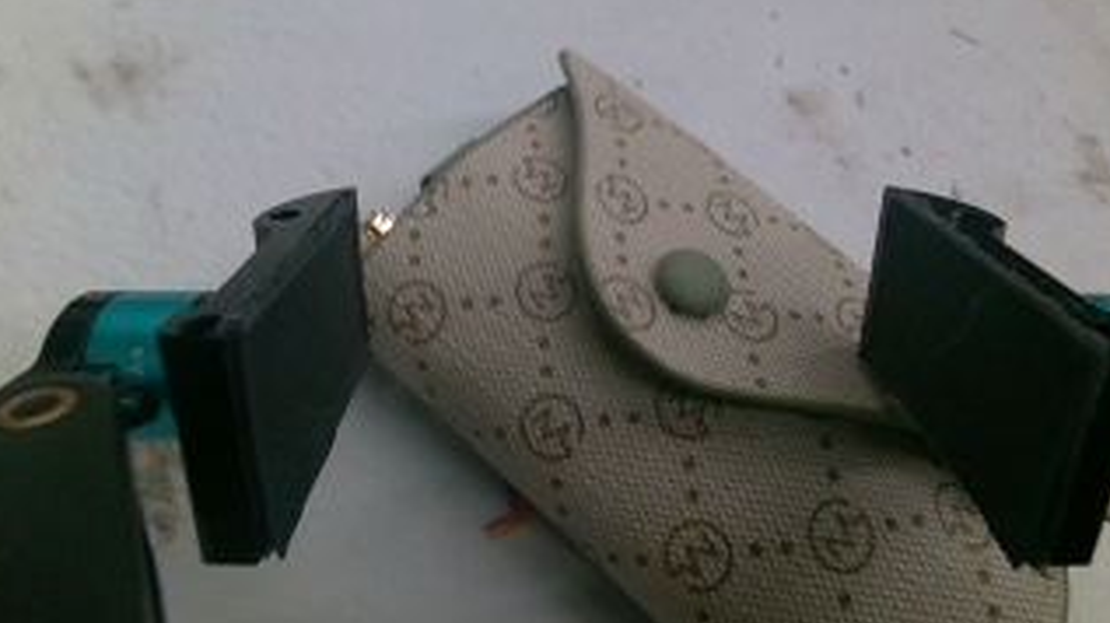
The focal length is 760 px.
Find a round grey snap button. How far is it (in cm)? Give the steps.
Location: (691, 281)
Edges: (664, 256), (718, 310)
Apparent size = sqrt((718 - 664)^2 + (310 - 256)^2) = 76 px
Physical size: about 1.0 cm
Distance from the camera = focal length * physical size / apparent size = 760 * 1.0 / 76 = 10.0 cm
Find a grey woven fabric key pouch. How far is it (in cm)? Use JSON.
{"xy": [677, 411], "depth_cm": 10.0}
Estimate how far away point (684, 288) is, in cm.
10.3
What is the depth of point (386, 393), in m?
0.121
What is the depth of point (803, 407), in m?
0.100
